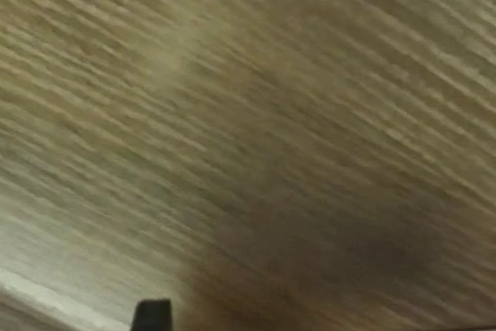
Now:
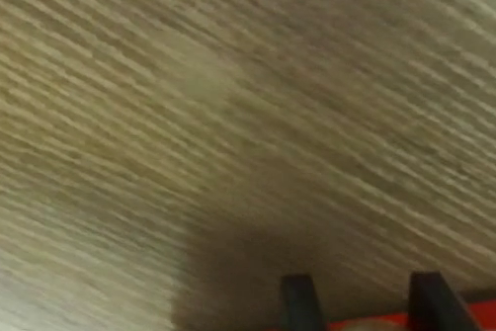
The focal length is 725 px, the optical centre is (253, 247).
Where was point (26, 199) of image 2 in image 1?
[0, 24]
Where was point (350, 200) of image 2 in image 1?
[364, 37]
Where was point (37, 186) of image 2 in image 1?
[13, 9]
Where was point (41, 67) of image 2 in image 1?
out of view
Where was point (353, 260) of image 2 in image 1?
[364, 110]
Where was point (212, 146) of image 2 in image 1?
out of view
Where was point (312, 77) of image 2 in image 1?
out of view
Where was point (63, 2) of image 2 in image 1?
out of view
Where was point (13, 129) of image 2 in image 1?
out of view
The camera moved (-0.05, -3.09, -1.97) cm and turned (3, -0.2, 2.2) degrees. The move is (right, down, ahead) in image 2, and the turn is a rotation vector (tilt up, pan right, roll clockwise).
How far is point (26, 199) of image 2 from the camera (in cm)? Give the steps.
In image 1: (0, 24)
Lens distortion: small
Without the rotation = (0, 24) rotated by (-3, 0.2, -2.2) degrees = (-1, 75)
Parallax in y = 75 − 199 = -124 px
Pixels from centre = 75 − 247 = -172 px
Depth = (focal length × move down − pixels from centre × move ahead) ÷ parallax = (725 × (-3.09) − (-172) × (-1.97)) ÷ (-124) = (-2240.25 − 338.84) ÷ (-124) = -2579.09 ÷ (-124) = 20.8 cm
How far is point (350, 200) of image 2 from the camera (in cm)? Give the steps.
In image 1: (364, 37)
Lens distortion: small
Without the rotation = (364, 37) rotated by (-3, 0.2, -2.2) degrees = (358, 73)
Parallax in y = 73 − 200 = -127 px
Pixels from centre = 73 − 247 = -174 px
Depth = (focal length × move down − pixels from centre × move ahead) ÷ parallax = (725 × (-3.09) − (-174) × (-1.97)) ÷ (-127) = (-2240.25 − 342.78) ÷ (-127) = -2583.03 ÷ (-127) = 20.3 cm
